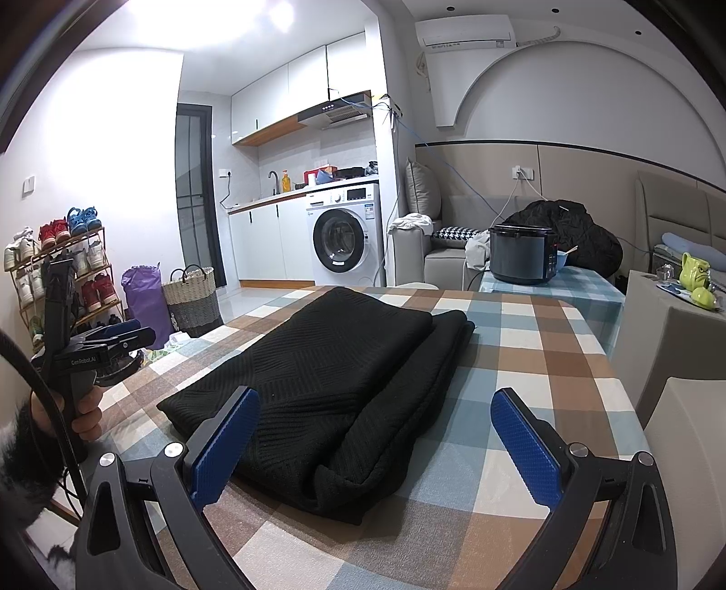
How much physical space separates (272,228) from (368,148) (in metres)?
1.196

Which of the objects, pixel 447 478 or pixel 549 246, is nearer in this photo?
pixel 447 478

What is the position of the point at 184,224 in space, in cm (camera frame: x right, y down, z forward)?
(-192.6, -89.4, 221.3)

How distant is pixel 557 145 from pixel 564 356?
2.382 meters

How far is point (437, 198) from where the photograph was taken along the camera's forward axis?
2069mm

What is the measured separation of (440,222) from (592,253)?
1.249 m

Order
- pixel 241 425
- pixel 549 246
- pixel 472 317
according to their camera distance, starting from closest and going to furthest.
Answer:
pixel 241 425, pixel 472 317, pixel 549 246

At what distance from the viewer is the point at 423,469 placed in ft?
0.630

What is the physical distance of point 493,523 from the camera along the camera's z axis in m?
0.135

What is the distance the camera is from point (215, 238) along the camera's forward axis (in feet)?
8.404

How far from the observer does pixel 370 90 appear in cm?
176.4

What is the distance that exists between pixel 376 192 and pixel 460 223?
75.7 cm

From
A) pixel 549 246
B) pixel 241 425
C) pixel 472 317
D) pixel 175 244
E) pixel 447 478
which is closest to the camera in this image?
pixel 241 425

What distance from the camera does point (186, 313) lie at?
4.714 ft

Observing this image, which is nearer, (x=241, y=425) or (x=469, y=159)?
(x=241, y=425)

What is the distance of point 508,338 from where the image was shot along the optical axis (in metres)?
0.387

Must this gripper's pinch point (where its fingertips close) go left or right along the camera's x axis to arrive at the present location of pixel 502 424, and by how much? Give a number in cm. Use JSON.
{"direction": "right", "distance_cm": 5.1}

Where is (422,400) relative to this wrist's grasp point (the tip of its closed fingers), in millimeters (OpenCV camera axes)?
(43, 44, 118)

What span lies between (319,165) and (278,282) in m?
1.264

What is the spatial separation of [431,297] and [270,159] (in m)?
3.080

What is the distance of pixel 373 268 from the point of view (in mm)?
2135

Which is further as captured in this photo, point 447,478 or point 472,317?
point 472,317

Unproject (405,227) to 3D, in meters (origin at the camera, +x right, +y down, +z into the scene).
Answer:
(0.189, -0.541, 1.687)

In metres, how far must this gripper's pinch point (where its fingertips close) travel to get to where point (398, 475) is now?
0.100

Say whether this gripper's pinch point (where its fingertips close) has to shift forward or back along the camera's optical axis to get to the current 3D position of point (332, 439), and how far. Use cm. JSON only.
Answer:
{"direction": "forward", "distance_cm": 6.2}

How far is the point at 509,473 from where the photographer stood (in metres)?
0.173

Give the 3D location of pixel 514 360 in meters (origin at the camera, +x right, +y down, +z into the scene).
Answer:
(0.183, 0.062, 0.330)
